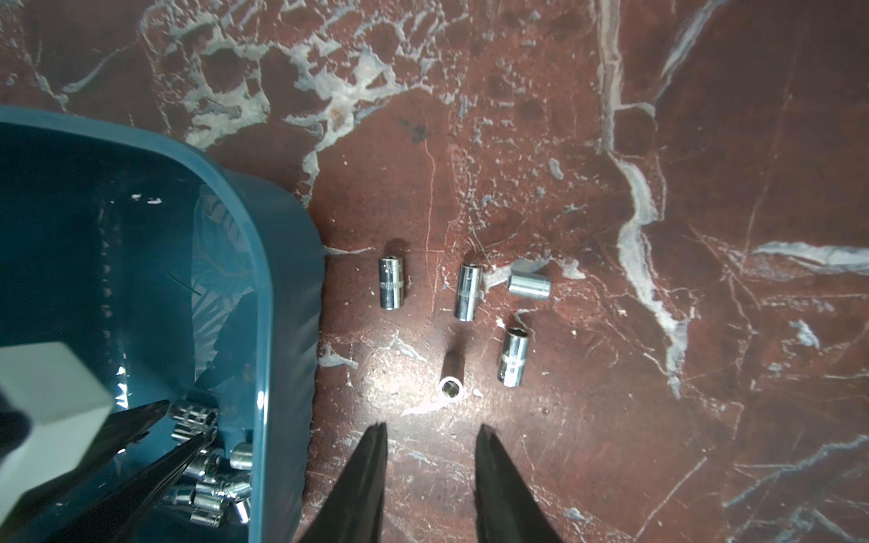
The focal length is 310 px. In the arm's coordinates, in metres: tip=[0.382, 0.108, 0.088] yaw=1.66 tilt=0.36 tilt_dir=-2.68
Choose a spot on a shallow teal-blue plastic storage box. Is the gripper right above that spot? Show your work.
Shallow teal-blue plastic storage box: pixel (161, 255)
Where the gripper would land: (447, 346)
Gap right in the image ~ -0.174 m
Gap up in the image ~ 0.044 m
Image right, in the arm's axes = (cos(yaw), sin(yaw)) = (cos(1.66), sin(1.66)) = (-0.089, 0.996)
Image up, in the arm's axes = (-sin(yaw), cos(yaw)) = (-0.996, -0.089)
Move = gap right * image right + gap up * image up = -0.174 * (-0.089, 0.996) + 0.044 * (-0.996, -0.089) = (-0.028, -0.177) m
New position = tip + move = (0.382, 0.108) + (-0.028, -0.177) = (0.354, -0.069) m
Length of the move = sqrt((-0.028)**2 + (-0.177)**2) = 0.179 m
Lined up (within 0.02 m)? 0.179 >= 0.02, so no
